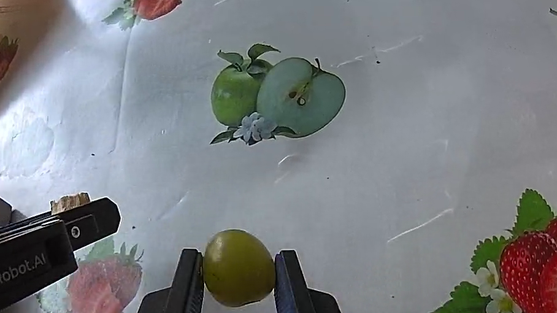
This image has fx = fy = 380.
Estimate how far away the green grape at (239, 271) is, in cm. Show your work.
Actual size ≈ 2.5 cm
Opposite edges: (239, 229), (239, 307)
Size in pixels = 307 − 229 = 78 px
Depth = focal length × actual size ÷ size in pixels = 380 × 2.5 ÷ 78 = 12.2 cm
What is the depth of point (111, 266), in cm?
23.1
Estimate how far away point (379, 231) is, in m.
0.175
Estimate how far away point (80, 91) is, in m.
0.330
